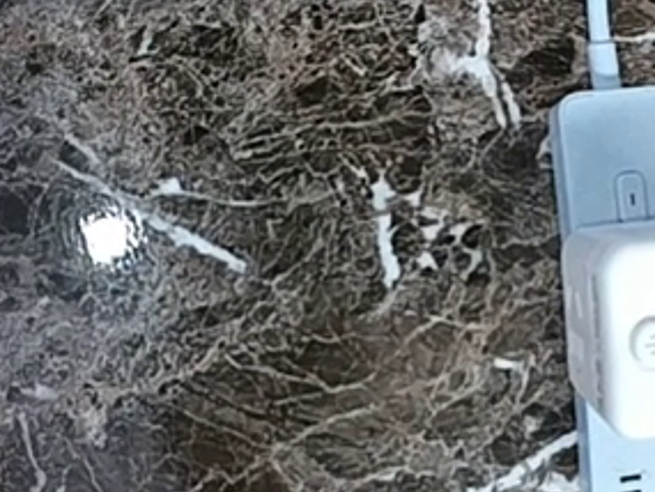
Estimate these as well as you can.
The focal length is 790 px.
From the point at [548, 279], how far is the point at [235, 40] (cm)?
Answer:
14.6
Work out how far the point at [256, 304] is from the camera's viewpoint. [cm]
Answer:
29.3
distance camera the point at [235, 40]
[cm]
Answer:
28.6
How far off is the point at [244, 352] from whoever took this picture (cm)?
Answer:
29.5
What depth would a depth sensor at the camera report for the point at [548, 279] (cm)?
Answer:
28.4
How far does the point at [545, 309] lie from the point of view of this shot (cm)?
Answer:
28.5
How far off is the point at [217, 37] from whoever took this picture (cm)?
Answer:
28.7
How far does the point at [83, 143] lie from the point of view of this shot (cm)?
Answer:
29.4
